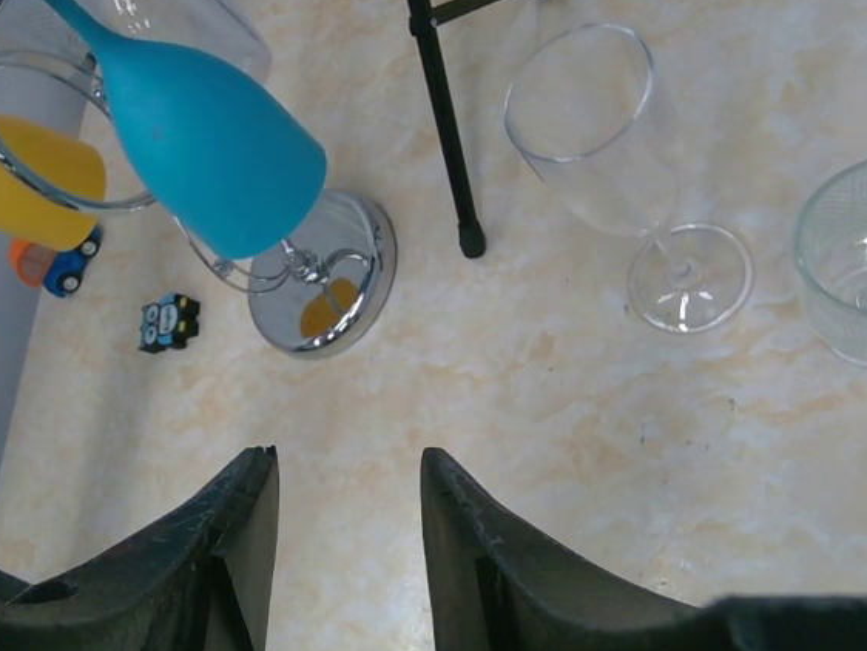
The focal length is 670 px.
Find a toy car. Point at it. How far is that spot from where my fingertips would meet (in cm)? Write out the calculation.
Where the fingertips would meet: at (345, 458), depth ~ 14.9 cm
Toy car: at (51, 269), depth ~ 77.7 cm
Forward = object depth - fingertip depth = 77.7 - 14.9 = 62.8 cm
Right of the fingertips ~ -36.0 cm
Down from the fingertips ~ -13.3 cm
Total distance = sqrt(forward**2 + right**2 + down**2) = sqrt(62.8**2 + (-36.0)**2 + (-13.3)**2) = 73.6 cm
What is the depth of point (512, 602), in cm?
6.9
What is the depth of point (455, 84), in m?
0.54
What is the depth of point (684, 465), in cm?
37.9
